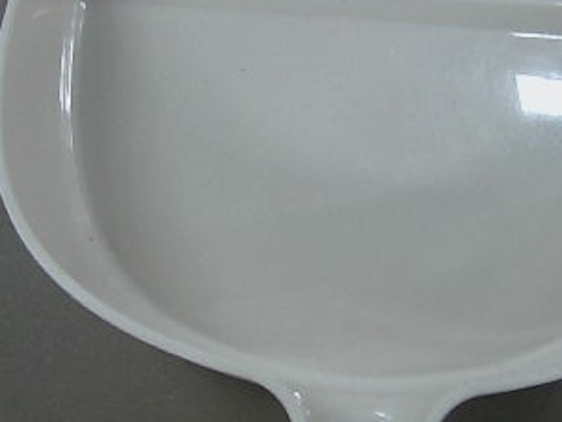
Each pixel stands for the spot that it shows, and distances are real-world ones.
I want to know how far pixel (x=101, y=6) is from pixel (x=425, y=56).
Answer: 109 millimetres
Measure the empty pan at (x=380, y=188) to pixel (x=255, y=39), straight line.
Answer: 65 millimetres
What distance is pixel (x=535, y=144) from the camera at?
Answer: 270 millimetres
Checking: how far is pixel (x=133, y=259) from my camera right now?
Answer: 261 millimetres
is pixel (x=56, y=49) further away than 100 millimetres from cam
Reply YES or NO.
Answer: YES
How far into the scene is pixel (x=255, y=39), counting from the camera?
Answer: 286 millimetres
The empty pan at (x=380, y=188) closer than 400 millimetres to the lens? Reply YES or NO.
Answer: YES
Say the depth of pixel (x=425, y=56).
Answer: 281 millimetres
